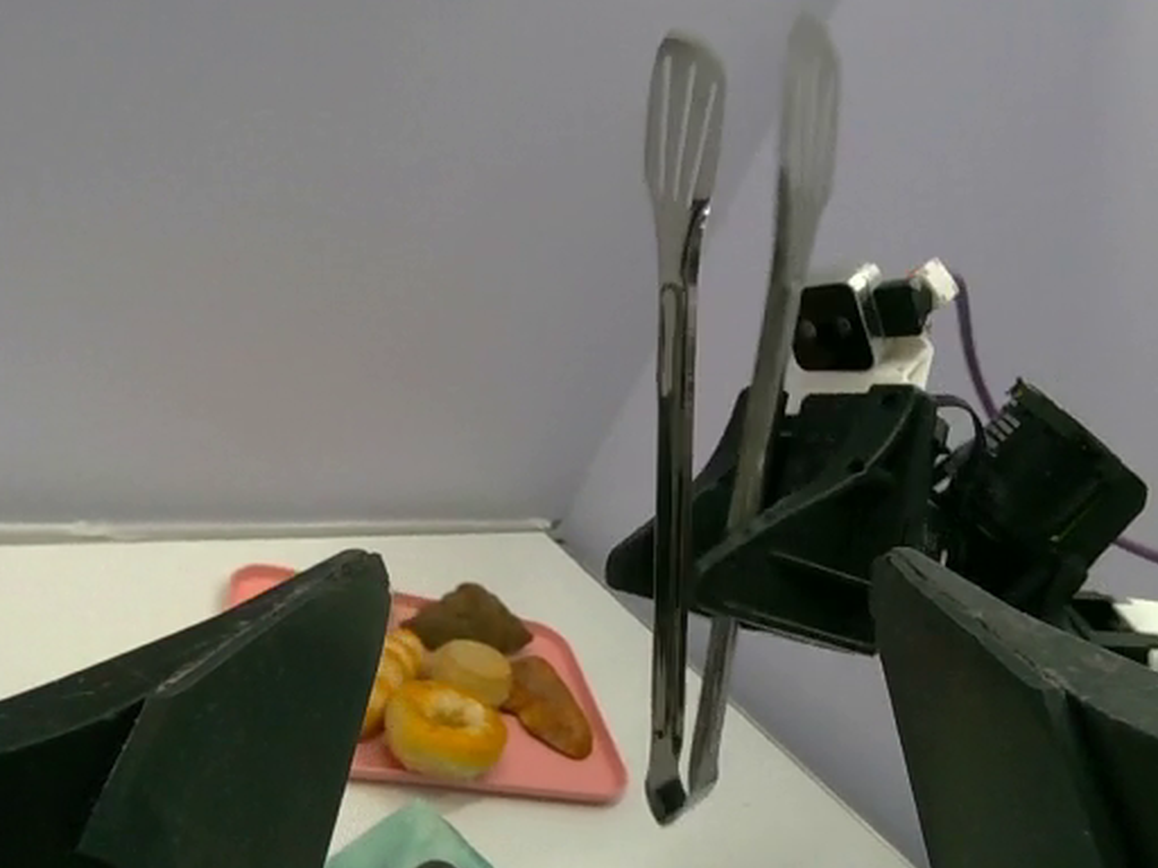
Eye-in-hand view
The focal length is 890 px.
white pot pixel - No white pot in view
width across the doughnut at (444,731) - 8.4 centimeters
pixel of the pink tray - (573,776)
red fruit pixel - No red fruit in view
